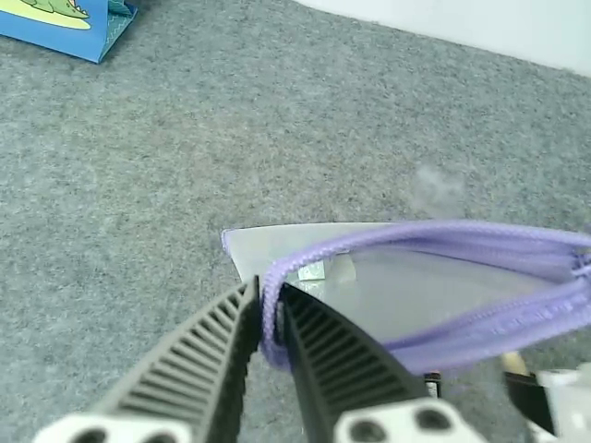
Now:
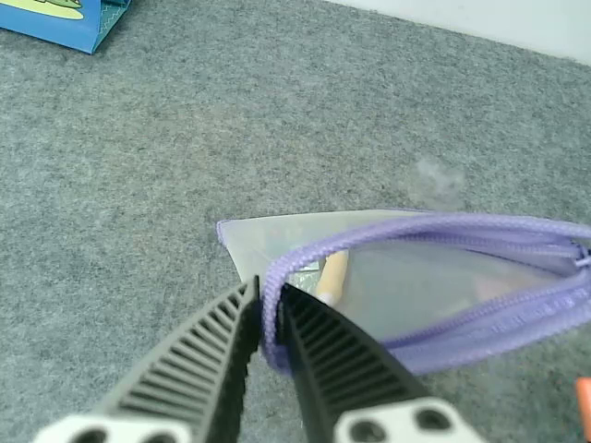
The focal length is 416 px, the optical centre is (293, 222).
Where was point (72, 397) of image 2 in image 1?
[75, 402]
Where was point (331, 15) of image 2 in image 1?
[333, 26]
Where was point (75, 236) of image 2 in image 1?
[80, 242]
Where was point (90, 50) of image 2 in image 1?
[96, 59]
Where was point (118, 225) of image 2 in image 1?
[122, 232]
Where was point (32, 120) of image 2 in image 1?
[39, 128]
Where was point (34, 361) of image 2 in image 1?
[38, 366]
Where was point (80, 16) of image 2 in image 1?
[88, 26]
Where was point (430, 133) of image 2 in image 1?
[431, 142]
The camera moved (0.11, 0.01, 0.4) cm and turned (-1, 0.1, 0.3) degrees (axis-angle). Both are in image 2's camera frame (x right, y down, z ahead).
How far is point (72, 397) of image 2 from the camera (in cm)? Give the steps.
Same point in image 1: (75, 402)
Lens distortion: small
Corrected for the turn = (75, 402) rotated by (1, -0.1, -0.3) degrees = (77, 395)
Shift in x = 77 − 72 = 5 px, too small to triangulate
Depth ≈ 26.1 cm
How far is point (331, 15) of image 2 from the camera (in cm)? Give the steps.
Same point in image 1: (333, 26)
Lens distortion: small
Corrected for the turn = (333, 26) rotated by (1, -0.1, -0.3) degrees = (332, 17)
Shift in y = 17 − 15 = 2 px, too small to triangulate
Depth ≈ 43.3 cm
